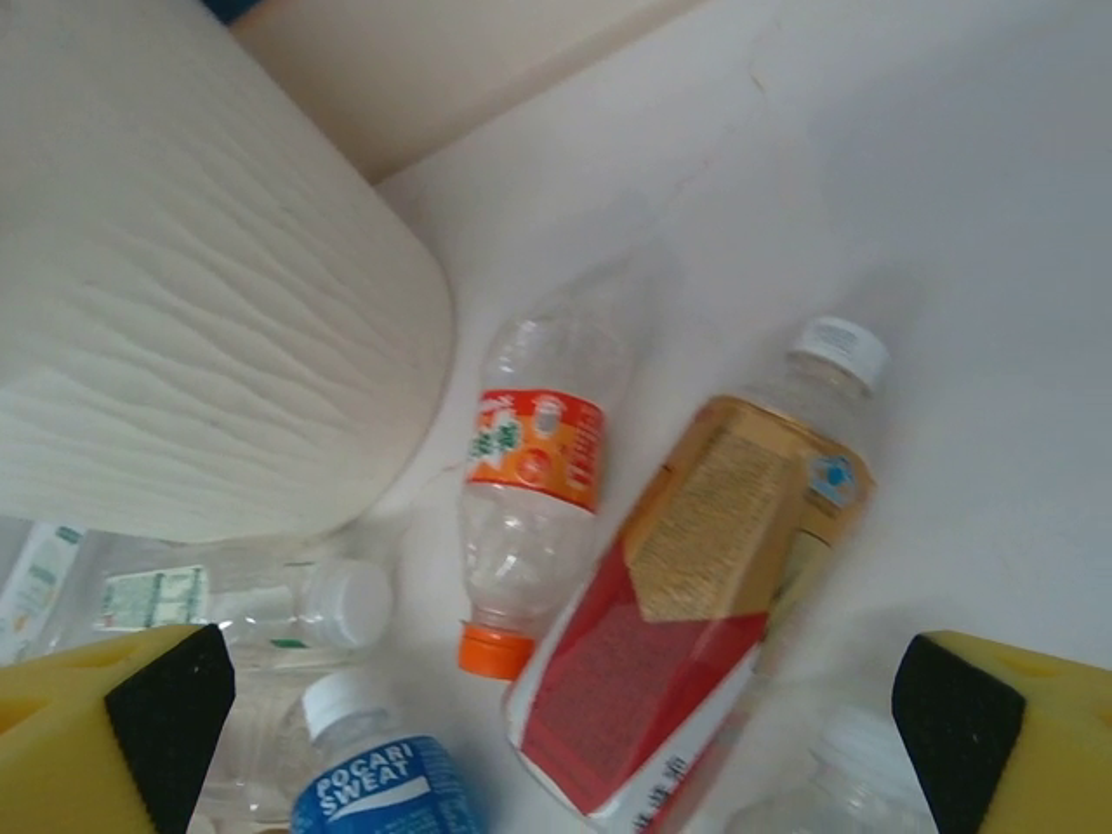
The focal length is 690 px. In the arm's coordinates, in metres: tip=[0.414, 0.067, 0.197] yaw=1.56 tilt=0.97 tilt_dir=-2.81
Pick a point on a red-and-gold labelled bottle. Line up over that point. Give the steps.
Red-and-gold labelled bottle: pixel (695, 628)
Going straight down, the gripper lands at: (787, 701)
Offset right in the picture: about -0.014 m
Offset up in the picture: about 0.020 m
Picture right, in the arm's axes = (cos(yaw), sin(yaw)) = (cos(1.56), sin(1.56)) = (0.011, 1.000)
Picture up, in the arm's axes = (-sin(yaw), cos(yaw)) = (-1.000, 0.011)
Move = offset right * picture right + offset up * picture up = -0.014 * (0.011, 1.000) + 0.020 * (-1.000, 0.011) = (-0.020, -0.014) m
Goal = tip + move = (0.414, 0.067) + (-0.020, -0.014) = (0.394, 0.053) m
Length of the move = sqrt((-0.020)^2 + (-0.014)^2) = 0.024 m
Lined up already (within 0.02 m)? 0.024 >= 0.02, so no
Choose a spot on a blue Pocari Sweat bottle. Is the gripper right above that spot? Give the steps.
Blue Pocari Sweat bottle: pixel (374, 791)
Going straight down, the gripper lands at: (787, 701)
Offset right in the picture: about -0.138 m
Offset up in the picture: about -0.030 m
Picture right, in the arm's axes = (cos(yaw), sin(yaw)) = (cos(1.56), sin(1.56)) = (0.011, 1.000)
Picture up, in the arm's axes = (-sin(yaw), cos(yaw)) = (-1.000, 0.011)
Move = offset right * picture right + offset up * picture up = -0.138 * (0.011, 1.000) + (-0.030) * (-1.000, 0.011) = (0.028, -0.138) m
Goal = tip + move = (0.414, 0.067) + (0.028, -0.138) = (0.442, -0.071) m
Length of the move = sqrt(0.028^2 + (-0.138)^2) = 0.141 m
Lined up (within 0.02 m)? 0.141 >= 0.02, so no
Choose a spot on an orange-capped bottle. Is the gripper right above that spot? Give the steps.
Orange-capped bottle: pixel (530, 478)
Going straight down, the gripper lands at: (787, 701)
Offset right in the picture: about -0.077 m
Offset up in the picture: about 0.079 m
Picture right, in the arm's axes = (cos(yaw), sin(yaw)) = (cos(1.56), sin(1.56)) = (0.011, 1.000)
Picture up, in the arm's axes = (-sin(yaw), cos(yaw)) = (-1.000, 0.011)
Move = offset right * picture right + offset up * picture up = -0.077 * (0.011, 1.000) + 0.079 * (-1.000, 0.011) = (-0.080, -0.076) m
Goal = tip + move = (0.414, 0.067) + (-0.080, -0.076) = (0.334, -0.009) m
Length of the move = sqrt((-0.080)^2 + (-0.076)^2) = 0.110 m
Lined up (within 0.02 m)? 0.110 >= 0.02, so no
